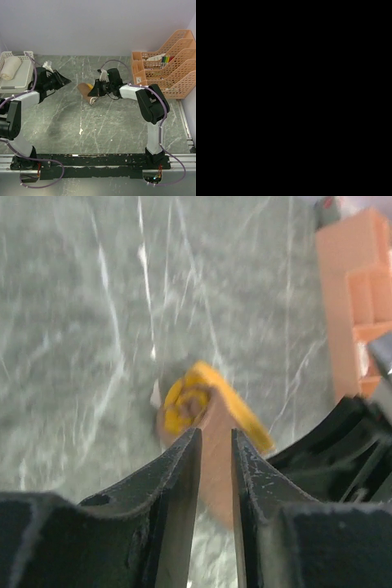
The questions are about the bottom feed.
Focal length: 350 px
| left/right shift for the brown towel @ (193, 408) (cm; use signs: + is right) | -2.3 |
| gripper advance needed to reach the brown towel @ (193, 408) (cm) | 8.6 |
